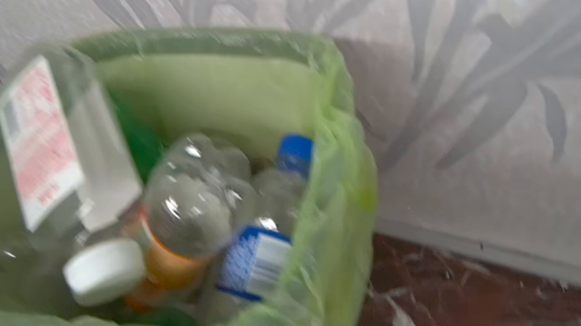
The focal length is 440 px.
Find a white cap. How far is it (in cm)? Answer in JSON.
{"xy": [105, 271], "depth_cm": 24.2}
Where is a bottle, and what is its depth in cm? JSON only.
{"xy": [197, 184], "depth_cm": 28.9}
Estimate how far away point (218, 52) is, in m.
0.367
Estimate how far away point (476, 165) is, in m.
0.500
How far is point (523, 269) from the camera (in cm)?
51.5
